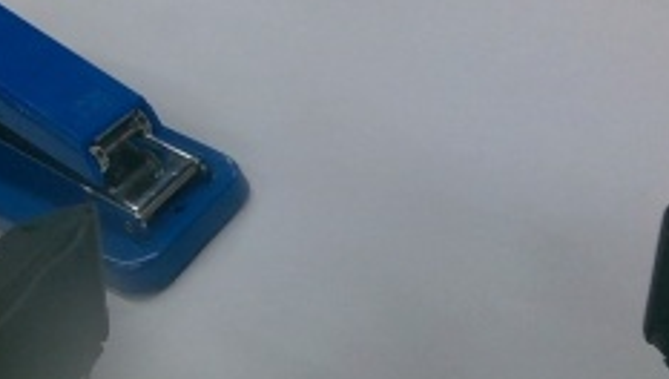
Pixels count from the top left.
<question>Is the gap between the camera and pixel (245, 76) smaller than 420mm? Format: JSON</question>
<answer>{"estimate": true}</answer>
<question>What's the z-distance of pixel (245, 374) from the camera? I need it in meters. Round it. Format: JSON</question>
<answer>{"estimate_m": 0.14}</answer>
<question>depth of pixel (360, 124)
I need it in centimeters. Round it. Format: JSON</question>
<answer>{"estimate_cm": 20}</answer>
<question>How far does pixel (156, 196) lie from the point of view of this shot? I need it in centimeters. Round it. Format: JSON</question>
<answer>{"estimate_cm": 16}</answer>
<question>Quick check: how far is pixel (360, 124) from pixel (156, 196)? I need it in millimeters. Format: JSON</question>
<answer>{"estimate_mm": 73}</answer>
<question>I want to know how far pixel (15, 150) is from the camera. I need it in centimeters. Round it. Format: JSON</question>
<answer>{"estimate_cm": 18}</answer>
